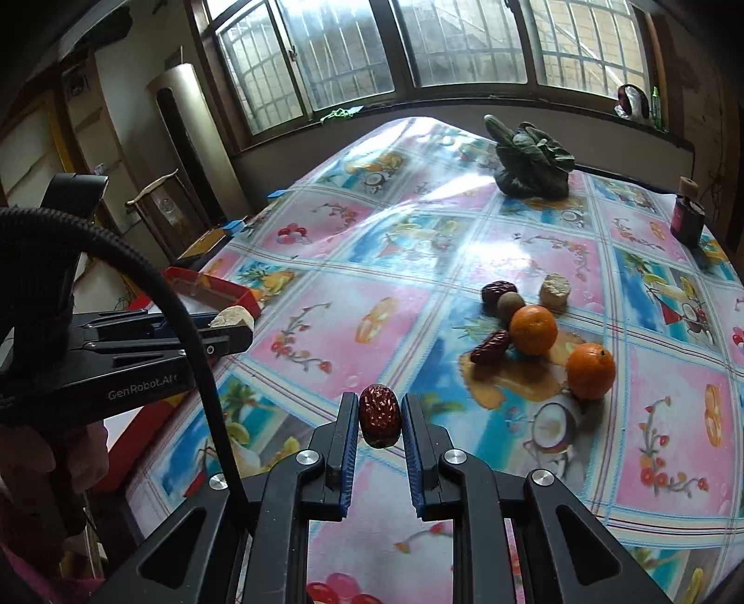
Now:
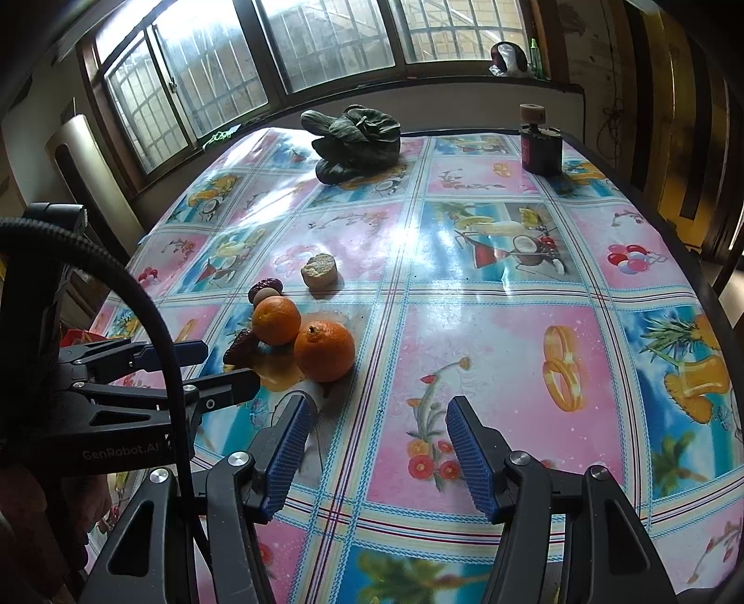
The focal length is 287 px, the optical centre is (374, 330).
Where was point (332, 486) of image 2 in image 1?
[592, 492]
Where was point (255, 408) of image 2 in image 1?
[511, 415]
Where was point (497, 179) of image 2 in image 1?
[656, 240]
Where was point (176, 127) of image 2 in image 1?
[291, 94]
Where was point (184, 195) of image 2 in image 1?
[336, 160]
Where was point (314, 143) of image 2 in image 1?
[499, 151]
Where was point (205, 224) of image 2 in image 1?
[369, 196]
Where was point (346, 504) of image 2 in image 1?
[602, 507]
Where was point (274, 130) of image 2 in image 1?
[435, 121]
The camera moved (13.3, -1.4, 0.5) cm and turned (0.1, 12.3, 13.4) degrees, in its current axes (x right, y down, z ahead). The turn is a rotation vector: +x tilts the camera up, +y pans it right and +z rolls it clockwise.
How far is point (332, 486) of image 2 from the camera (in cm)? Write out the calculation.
Same point in image 1: (592, 492)
Lens distortion: too large to triangulate
Depth by eye ~ 12.4 cm
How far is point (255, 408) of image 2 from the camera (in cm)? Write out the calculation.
Same point in image 1: (511, 415)
Lens distortion: too large to triangulate
Depth by eye ~ 16.5 cm
